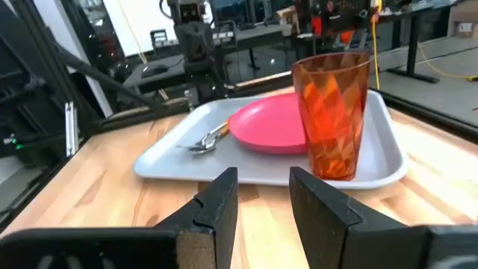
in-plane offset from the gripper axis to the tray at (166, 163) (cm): left by 15.8 / down by 16.1
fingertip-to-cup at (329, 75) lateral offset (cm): right by 8.2
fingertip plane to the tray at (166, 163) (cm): 32.8
